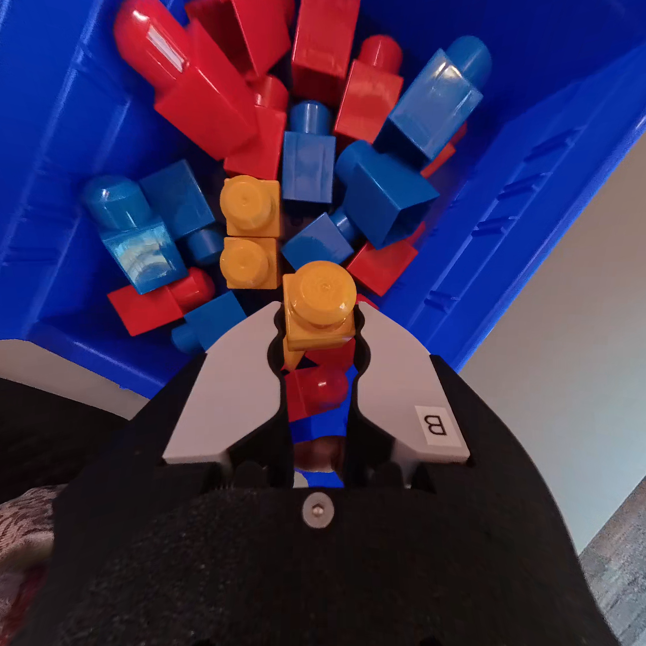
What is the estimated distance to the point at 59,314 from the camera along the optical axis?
17.1cm

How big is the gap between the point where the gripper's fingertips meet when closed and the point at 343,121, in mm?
110

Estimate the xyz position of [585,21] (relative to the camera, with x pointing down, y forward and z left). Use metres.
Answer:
(-0.136, 0.122, -0.118)

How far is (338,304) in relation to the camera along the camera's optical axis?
10.5 cm

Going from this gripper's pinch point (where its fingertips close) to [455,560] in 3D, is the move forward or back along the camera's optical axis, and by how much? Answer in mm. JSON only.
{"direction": "back", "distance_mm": 100}

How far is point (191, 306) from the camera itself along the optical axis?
0.610ft

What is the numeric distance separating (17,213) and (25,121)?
40 millimetres

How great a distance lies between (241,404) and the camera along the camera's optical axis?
7.4 cm

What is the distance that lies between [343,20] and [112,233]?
0.168 m

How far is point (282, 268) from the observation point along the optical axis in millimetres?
193

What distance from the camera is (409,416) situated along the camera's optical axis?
0.237ft

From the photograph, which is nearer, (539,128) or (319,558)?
(319,558)

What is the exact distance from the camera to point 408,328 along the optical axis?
0.164m

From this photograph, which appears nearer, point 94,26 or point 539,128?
point 94,26

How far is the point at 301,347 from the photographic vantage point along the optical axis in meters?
0.124

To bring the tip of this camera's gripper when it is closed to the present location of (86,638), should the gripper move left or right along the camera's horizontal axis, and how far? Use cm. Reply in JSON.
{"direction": "left", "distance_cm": 3.0}

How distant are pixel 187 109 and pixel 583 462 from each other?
413 millimetres

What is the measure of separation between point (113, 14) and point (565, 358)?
0.357 metres

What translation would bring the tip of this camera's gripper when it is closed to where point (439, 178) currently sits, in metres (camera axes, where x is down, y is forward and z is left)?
(-0.096, 0.052, -0.087)

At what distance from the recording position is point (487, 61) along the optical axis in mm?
132

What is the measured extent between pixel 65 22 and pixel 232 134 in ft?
0.214

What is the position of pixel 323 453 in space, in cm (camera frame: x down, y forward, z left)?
(5.5, 11.5, 0.0)

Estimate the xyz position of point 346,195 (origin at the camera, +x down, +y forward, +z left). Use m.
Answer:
(-0.075, 0.161, -0.014)

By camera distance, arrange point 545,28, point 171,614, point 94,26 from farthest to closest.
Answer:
point 545,28 → point 94,26 → point 171,614

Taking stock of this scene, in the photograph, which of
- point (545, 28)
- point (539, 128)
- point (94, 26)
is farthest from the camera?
point (539, 128)

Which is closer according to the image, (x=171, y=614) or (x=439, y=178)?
(x=171, y=614)

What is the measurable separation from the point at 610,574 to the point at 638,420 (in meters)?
1.793
